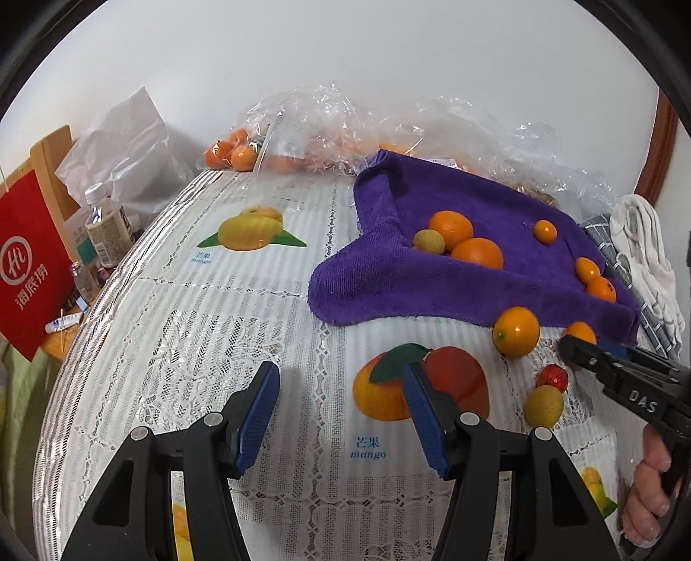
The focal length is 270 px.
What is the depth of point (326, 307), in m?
0.155
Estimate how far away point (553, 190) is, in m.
0.283
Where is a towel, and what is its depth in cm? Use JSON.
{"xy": [378, 275], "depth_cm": 15.2}
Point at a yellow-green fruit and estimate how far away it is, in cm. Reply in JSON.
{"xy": [428, 240], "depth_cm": 19.1}
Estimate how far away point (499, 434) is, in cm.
6.7
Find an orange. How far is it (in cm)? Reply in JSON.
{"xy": [452, 225], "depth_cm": 19.7}
